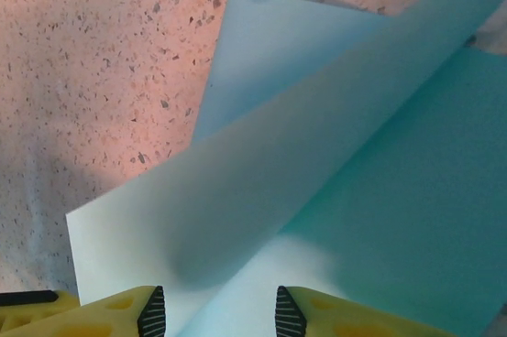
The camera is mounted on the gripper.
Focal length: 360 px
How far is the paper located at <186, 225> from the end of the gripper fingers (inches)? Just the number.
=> 1.6
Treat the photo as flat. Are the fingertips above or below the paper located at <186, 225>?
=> below
